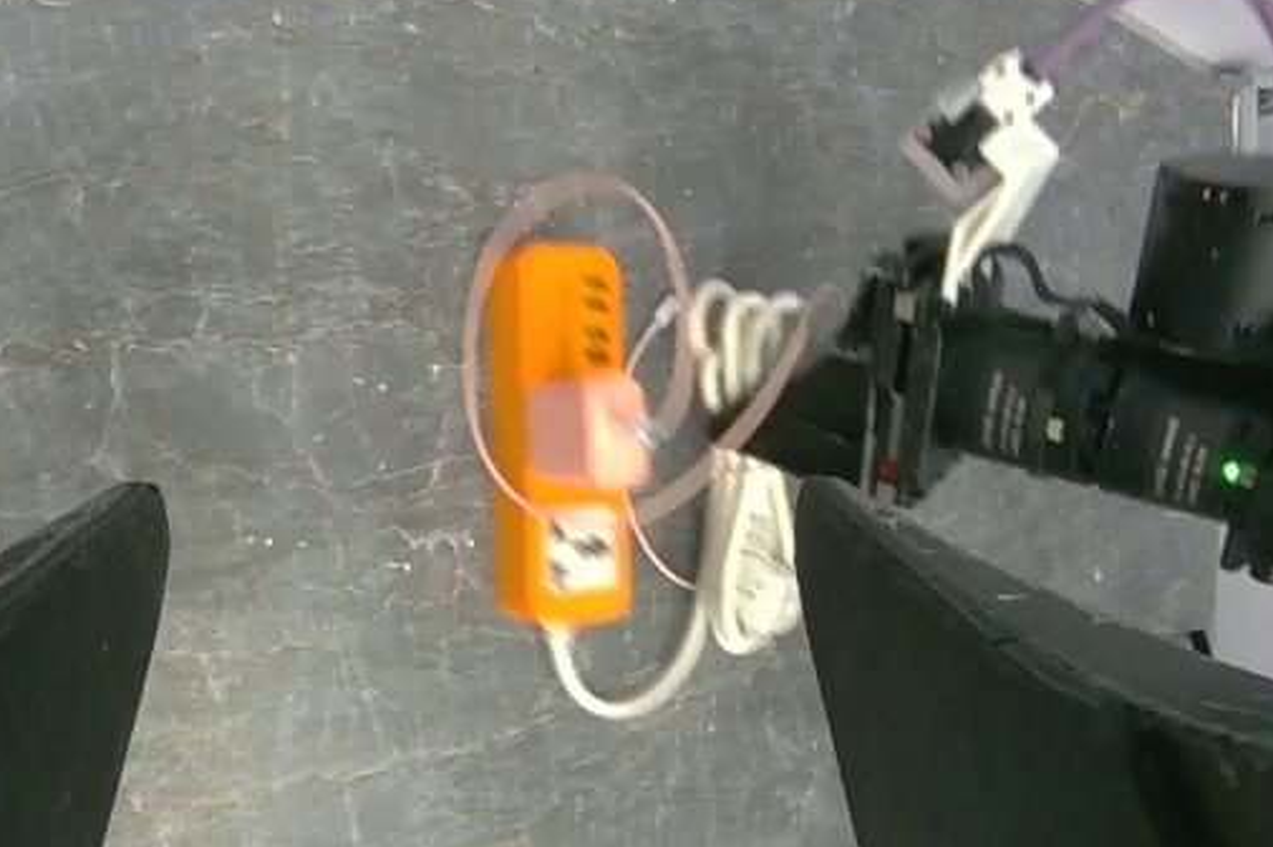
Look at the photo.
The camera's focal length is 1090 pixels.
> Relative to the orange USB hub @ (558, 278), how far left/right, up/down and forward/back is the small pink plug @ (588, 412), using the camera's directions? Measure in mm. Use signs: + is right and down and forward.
[11, 56, -20]
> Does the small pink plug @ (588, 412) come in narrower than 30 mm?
No.
